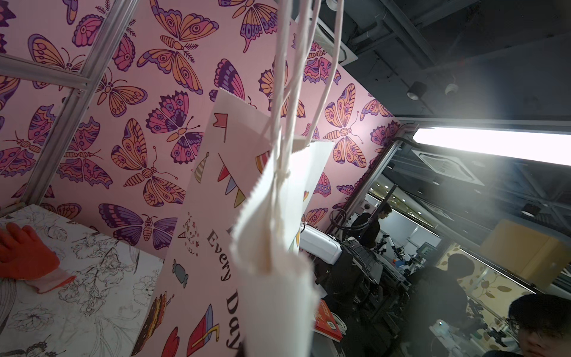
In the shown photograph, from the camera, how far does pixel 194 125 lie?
0.674 meters

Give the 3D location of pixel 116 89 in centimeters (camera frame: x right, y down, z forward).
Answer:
(-48.5, -24.4, 60.9)

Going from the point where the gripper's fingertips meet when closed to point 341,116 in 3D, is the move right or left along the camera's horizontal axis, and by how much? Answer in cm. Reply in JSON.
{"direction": "right", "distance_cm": 24.9}

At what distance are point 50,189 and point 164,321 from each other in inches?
35.26

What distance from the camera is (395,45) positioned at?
2177mm

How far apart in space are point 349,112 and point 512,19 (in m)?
1.751

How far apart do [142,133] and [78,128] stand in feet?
0.592

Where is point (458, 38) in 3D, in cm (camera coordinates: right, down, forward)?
(161.2, -112.5, 176.6)

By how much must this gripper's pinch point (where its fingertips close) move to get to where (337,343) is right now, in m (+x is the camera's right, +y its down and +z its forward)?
(0.280, 0.660, 0.807)

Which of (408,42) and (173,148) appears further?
(408,42)

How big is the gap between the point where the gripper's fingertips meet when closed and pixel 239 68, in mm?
687

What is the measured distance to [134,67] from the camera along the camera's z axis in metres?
0.603

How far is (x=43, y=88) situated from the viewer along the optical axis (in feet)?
1.625

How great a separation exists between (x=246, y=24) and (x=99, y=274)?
2.655 ft

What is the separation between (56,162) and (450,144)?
1.222 metres

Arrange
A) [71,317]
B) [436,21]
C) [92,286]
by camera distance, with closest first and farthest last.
[71,317] → [92,286] → [436,21]

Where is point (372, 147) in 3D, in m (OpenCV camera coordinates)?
(0.395, -0.107, 0.821)

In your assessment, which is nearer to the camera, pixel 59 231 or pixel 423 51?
pixel 59 231

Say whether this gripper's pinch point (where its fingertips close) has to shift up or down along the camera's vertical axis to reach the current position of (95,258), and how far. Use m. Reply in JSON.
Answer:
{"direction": "down", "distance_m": 0.180}

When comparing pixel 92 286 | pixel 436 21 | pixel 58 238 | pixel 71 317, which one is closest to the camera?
pixel 71 317

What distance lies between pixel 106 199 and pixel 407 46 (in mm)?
2574

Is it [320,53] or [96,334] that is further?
[320,53]

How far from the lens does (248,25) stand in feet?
2.069

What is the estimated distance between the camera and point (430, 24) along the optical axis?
185.7 centimetres

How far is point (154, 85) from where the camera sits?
624 mm

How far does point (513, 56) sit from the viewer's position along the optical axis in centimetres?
152.9

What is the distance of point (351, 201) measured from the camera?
0.850 m
